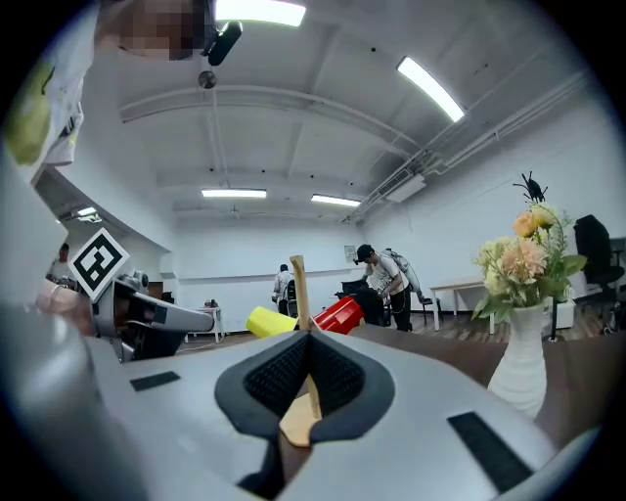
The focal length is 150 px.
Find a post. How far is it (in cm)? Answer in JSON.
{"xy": [299, 294], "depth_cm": 25.2}
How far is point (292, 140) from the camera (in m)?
2.172
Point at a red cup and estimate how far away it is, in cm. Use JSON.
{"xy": [338, 315], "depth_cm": 24.6}
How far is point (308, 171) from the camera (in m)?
2.917
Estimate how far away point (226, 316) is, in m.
3.189
